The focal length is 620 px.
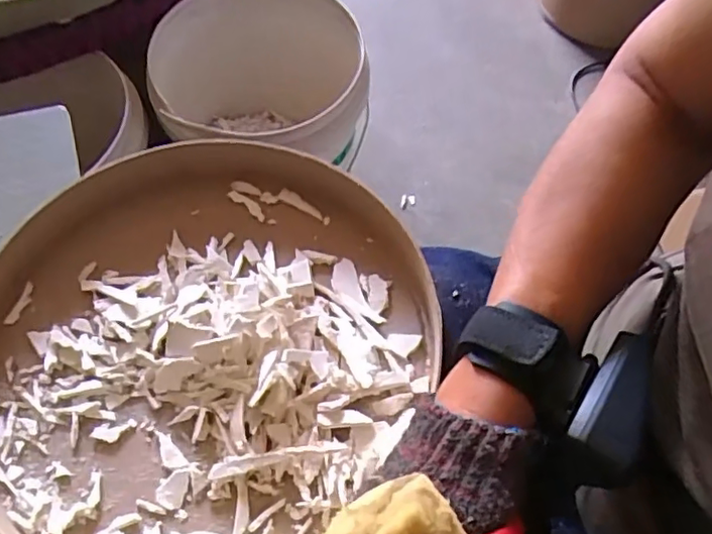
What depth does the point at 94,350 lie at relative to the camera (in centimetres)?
41.3

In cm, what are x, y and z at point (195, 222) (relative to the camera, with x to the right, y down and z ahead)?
(-12.2, -3.4, 46.7)

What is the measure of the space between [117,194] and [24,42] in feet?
1.41

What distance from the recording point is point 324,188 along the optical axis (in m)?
0.46

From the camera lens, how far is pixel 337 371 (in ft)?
1.30

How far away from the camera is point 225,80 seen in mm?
964

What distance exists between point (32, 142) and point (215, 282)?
8.44 inches

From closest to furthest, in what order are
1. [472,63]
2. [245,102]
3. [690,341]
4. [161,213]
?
1. [690,341]
2. [161,213]
3. [245,102]
4. [472,63]

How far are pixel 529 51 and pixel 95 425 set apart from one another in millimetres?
1115

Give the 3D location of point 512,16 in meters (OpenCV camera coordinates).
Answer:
(0.318, -0.508, 1.288)

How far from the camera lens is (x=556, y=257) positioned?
0.30 metres

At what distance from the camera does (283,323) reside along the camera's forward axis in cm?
40.5

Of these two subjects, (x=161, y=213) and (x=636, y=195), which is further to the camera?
(x=161, y=213)

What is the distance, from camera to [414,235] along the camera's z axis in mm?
1081

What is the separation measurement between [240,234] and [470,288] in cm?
17.3

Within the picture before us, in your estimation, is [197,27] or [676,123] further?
[197,27]

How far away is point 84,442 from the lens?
0.39 metres

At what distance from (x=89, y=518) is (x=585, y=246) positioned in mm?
319

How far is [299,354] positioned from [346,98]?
17.83 inches

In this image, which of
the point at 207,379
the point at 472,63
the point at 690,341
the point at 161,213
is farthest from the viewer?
the point at 472,63

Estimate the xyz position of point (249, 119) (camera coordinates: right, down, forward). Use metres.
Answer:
(-0.179, -0.247, 1.043)

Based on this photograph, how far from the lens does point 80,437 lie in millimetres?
387

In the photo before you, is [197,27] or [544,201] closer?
[544,201]
